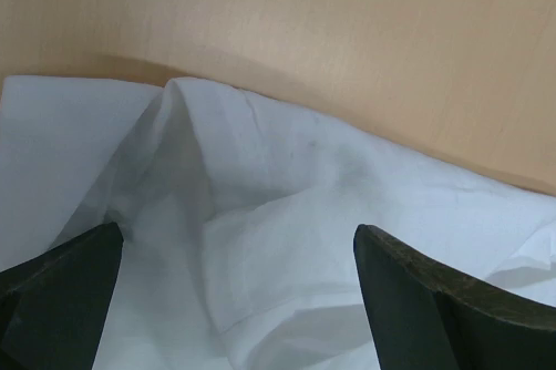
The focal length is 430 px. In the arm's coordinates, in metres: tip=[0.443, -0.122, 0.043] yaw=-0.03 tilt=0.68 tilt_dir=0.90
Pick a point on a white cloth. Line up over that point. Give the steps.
White cloth: pixel (239, 193)
Going straight down, the gripper lands at: (212, 207)
Offset right in the image: about 0.011 m
Offset up in the image: about 0.005 m
Image right, in the arm's axes = (cos(yaw), sin(yaw)) = (cos(-0.03), sin(-0.03)) = (1.000, -0.030)
Image up, in the arm's axes = (-sin(yaw), cos(yaw)) = (0.030, 1.000)
Move = offset right * image right + offset up * image up = 0.011 * (1.000, -0.030) + 0.005 * (0.030, 1.000) = (0.011, 0.005) m
New position = tip + move = (0.443, -0.122) + (0.011, 0.005) = (0.454, -0.117) m
Length of the move = sqrt(0.011^2 + 0.005^2) = 0.012 m
Already lined up (within 0.02 m)? 0.012 < 0.02, so yes
